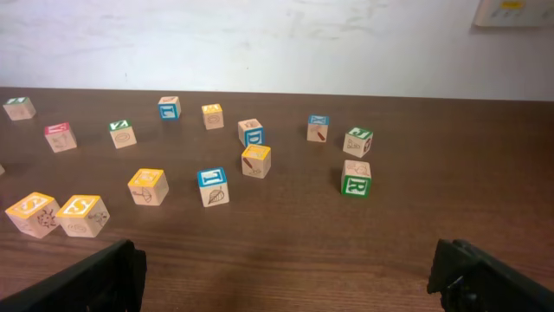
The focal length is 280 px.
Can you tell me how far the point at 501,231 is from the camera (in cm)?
29.3

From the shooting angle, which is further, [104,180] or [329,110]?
[329,110]

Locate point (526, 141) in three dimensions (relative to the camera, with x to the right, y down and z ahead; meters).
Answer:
(0.403, -0.022, 0.445)

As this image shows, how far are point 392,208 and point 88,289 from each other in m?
0.313

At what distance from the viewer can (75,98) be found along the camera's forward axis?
1.918ft

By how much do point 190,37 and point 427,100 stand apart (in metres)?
0.500

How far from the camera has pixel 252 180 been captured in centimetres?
36.2

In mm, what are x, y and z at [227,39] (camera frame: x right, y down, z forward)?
(-93, -227, 551)

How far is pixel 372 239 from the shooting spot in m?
0.285

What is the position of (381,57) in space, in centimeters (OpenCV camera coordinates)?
(21.1, -19.3, 55.3)

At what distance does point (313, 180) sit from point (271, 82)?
305 mm

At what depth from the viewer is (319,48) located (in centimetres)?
55.0

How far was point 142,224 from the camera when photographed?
0.302 m

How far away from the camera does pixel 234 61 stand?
57.5 centimetres

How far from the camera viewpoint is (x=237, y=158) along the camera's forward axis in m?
0.406

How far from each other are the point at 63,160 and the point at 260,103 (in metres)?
0.338

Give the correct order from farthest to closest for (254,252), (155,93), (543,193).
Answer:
(155,93)
(543,193)
(254,252)

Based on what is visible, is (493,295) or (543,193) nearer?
(493,295)

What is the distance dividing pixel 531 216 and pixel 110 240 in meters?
0.457

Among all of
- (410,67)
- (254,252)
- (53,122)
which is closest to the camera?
(254,252)

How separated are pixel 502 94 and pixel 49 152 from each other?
2.744 feet

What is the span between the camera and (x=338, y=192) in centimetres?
34.3

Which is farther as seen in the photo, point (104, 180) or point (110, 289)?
point (104, 180)
